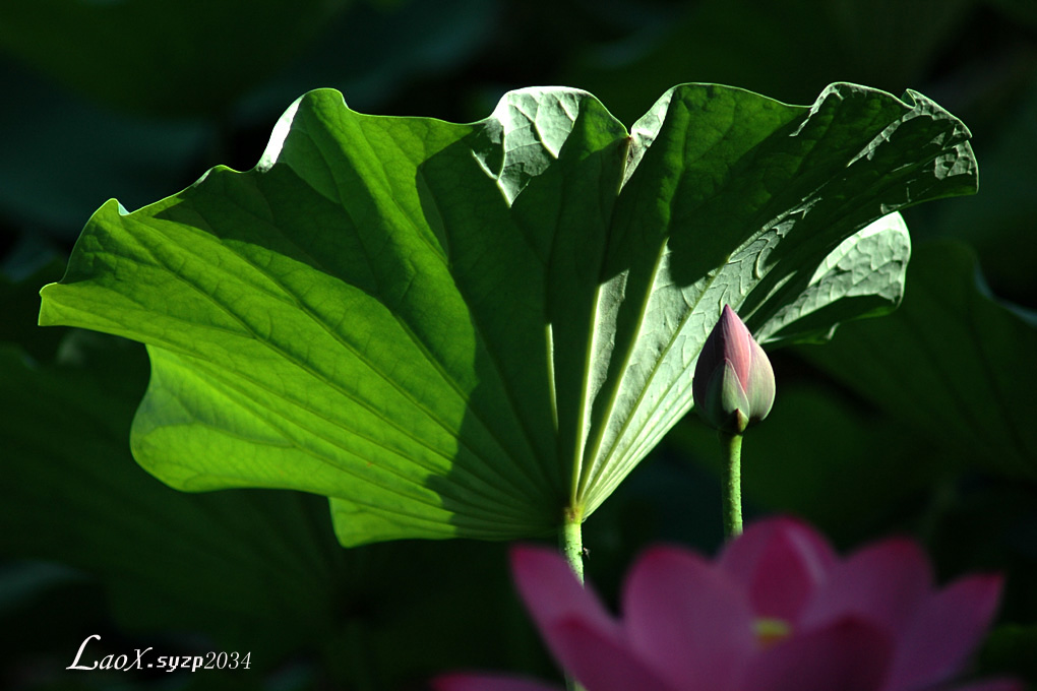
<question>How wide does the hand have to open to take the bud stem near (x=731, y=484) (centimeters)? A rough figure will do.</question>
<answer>1 centimeter</answer>
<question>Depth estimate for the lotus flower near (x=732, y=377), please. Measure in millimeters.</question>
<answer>801 millimeters</answer>
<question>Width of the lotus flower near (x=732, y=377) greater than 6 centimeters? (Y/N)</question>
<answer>N</answer>
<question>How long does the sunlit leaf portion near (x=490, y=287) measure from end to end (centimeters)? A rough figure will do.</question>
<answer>52 centimeters</answer>
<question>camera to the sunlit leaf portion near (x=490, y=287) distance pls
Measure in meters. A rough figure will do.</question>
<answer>0.88 meters</answer>
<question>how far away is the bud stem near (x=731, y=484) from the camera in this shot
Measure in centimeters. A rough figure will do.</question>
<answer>82 centimeters</answer>
